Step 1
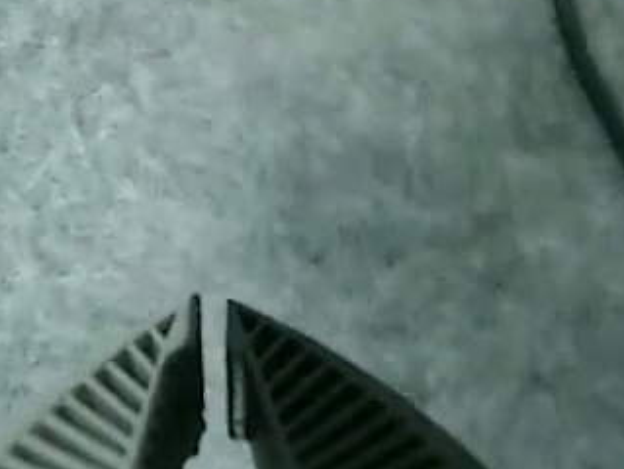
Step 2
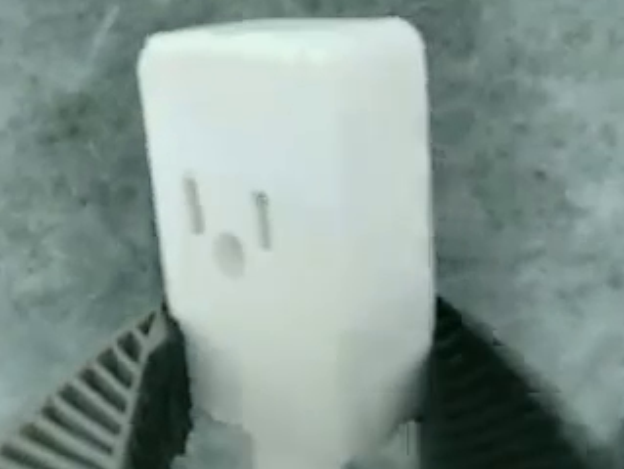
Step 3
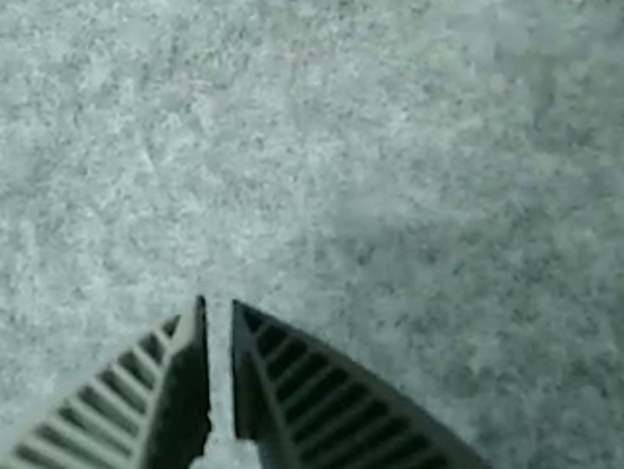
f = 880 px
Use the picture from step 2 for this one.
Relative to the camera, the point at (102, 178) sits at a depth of 114 mm.
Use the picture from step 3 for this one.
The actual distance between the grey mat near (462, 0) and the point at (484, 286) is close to 59 mm.
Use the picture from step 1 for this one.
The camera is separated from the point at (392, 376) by 159 mm.
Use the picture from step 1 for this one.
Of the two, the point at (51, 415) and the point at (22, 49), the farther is the point at (22, 49).
